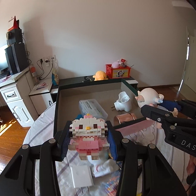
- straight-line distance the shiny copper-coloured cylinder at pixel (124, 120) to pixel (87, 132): 15 centimeters
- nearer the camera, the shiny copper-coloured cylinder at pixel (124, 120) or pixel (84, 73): the shiny copper-coloured cylinder at pixel (124, 120)
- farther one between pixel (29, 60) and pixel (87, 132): pixel (29, 60)
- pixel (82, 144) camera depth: 9 centimeters
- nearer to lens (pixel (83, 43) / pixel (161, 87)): pixel (83, 43)
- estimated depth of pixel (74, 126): 10 centimeters
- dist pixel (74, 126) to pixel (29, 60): 143 centimeters
